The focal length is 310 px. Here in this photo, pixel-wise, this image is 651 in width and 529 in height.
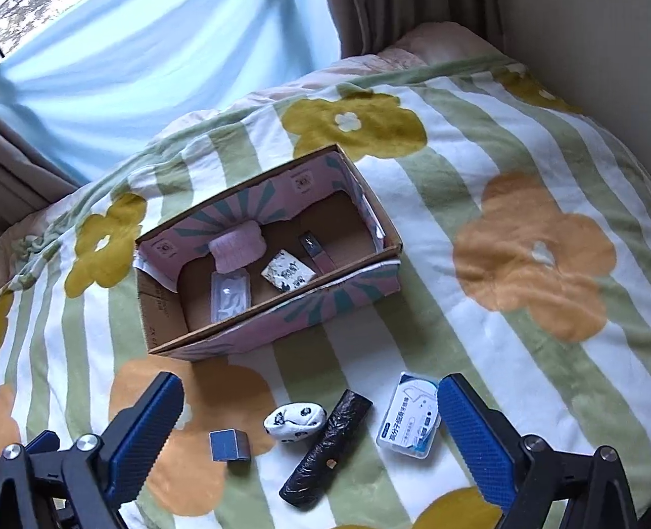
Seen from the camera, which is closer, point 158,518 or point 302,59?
point 158,518

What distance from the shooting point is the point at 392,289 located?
1.198 feet

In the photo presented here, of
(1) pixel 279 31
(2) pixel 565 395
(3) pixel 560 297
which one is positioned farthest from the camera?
(1) pixel 279 31

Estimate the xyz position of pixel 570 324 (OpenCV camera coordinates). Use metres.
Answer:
(0.308, 0.067, 0.293)

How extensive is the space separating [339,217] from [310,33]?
2.491ft

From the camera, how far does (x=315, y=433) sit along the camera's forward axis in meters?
0.308

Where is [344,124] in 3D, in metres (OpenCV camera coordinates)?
(0.037, -0.255, 0.525)

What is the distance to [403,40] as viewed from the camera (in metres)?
0.695

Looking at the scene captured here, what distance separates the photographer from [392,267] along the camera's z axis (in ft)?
1.035

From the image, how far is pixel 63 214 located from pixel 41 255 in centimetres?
13.2

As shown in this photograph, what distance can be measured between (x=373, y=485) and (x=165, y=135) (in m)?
0.782

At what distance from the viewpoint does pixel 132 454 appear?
65 mm

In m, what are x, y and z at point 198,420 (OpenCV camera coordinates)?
(-0.161, 0.198, 0.337)

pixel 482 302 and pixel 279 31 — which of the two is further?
pixel 279 31

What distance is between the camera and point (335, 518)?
9.46 inches

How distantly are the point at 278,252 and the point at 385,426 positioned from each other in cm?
26.4

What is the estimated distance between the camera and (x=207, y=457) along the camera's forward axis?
1.013 ft

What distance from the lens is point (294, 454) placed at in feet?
0.984

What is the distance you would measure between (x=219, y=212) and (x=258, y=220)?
0.061 metres

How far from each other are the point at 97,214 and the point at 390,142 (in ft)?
2.149

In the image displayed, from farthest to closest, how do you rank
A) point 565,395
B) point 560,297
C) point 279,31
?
point 279,31, point 560,297, point 565,395

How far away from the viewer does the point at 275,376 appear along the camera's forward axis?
14.02 inches

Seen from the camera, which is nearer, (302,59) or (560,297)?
(560,297)
